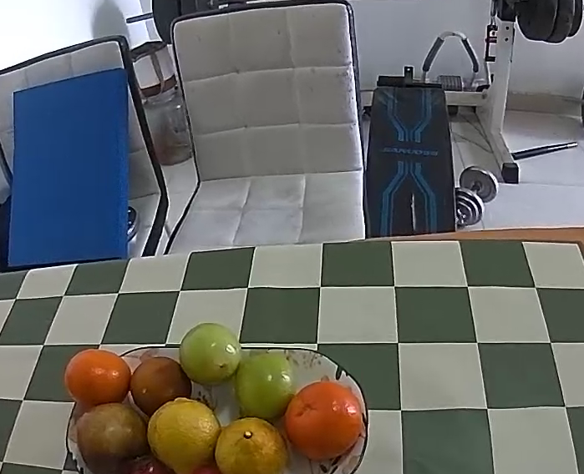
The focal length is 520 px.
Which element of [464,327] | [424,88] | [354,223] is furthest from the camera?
[424,88]

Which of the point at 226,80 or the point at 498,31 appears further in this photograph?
the point at 498,31

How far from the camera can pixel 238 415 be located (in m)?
0.438

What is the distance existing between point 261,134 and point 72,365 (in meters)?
0.845

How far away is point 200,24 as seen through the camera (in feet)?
3.426

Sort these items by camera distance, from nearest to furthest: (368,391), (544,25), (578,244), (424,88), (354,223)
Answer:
1. (368,391)
2. (578,244)
3. (354,223)
4. (544,25)
5. (424,88)

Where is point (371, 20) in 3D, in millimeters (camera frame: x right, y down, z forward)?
(320, -929, 2027)

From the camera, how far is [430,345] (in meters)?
0.476

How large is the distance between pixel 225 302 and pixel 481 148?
1.768m

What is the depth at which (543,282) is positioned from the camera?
52.1cm

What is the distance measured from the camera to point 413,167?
64.96 inches

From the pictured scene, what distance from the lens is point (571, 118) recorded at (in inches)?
86.51

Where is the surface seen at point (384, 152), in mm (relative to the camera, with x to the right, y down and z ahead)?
(308, -293, 1714)

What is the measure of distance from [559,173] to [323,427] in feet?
6.123

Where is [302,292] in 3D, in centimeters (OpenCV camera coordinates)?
(1.1, 5.9, 54.5)

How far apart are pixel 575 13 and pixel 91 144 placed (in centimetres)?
155.1

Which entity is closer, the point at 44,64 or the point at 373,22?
the point at 44,64

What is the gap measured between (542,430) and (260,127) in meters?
0.933

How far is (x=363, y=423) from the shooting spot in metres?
0.384

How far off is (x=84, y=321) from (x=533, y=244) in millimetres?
530

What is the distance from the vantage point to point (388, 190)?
5.249ft

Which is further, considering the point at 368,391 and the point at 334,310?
the point at 334,310

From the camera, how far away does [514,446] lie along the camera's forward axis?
38.6 cm
